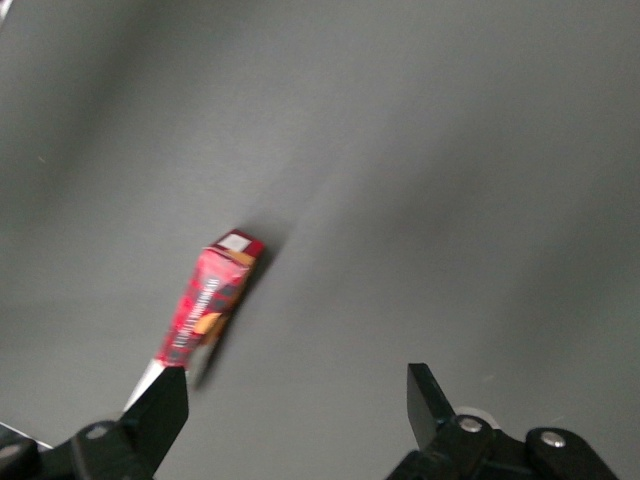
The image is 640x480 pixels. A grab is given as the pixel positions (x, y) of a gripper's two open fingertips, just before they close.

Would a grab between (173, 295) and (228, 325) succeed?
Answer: Yes

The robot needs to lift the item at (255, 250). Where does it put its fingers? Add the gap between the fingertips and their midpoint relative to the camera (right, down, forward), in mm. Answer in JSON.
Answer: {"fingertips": [[169, 311], [221, 336]], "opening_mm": 58, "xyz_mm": [-132, 82, 401]}

